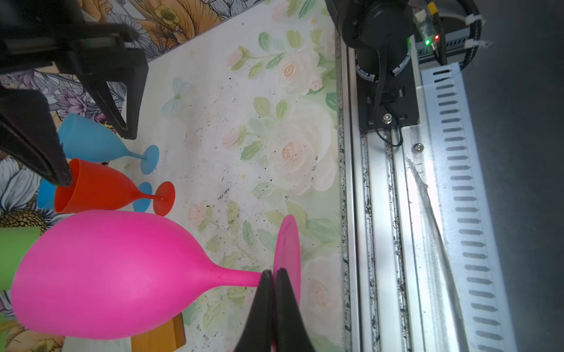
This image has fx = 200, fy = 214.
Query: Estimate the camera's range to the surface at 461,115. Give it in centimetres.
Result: Close to 23.5 centimetres.
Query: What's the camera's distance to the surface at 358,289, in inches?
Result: Approximately 9.6 inches.
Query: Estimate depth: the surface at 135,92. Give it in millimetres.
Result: The surface at 135,92 sits about 194 millimetres away.
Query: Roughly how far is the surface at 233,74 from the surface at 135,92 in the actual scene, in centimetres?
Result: Estimated: 28.5 centimetres.
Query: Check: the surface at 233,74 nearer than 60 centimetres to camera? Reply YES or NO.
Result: YES
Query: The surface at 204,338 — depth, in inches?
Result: Its depth is about 12.9 inches.
